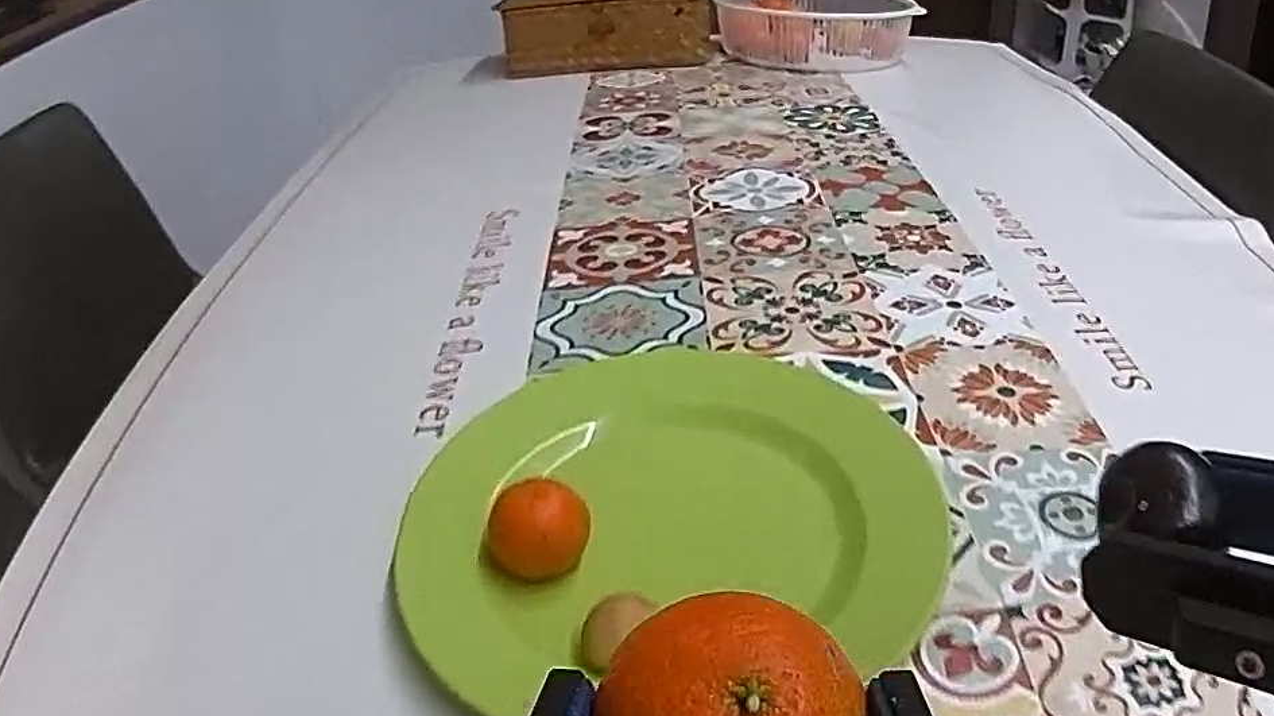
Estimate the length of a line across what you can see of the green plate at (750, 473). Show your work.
Actual size ≈ 22.1 cm
Edge pixels: (392, 570), (940, 486)
Size in the image = √((940 - 392)² + (570 - 486)²) = 554 px
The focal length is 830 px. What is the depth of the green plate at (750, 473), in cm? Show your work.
Depth = focal length × actual size / size in the image = 830 × 22.1 / 554 = 33.1 cm
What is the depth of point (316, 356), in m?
0.46
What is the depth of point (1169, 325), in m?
0.47
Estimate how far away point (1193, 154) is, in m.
0.69
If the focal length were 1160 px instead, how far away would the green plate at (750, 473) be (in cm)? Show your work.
Depth = focal length × actual size / size in the image = 1160 × 22.1 / 554 = 46.3 cm
